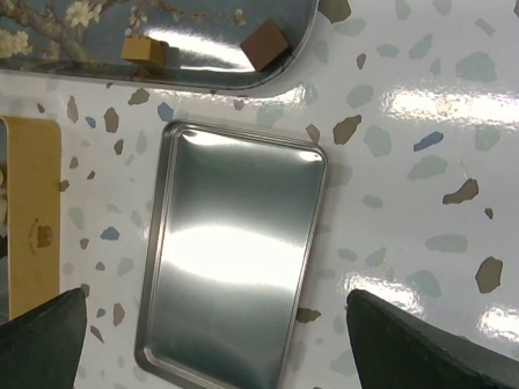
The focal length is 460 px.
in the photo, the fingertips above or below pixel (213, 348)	above
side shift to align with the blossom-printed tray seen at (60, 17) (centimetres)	left: 12.1
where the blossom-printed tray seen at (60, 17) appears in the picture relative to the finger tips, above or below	above
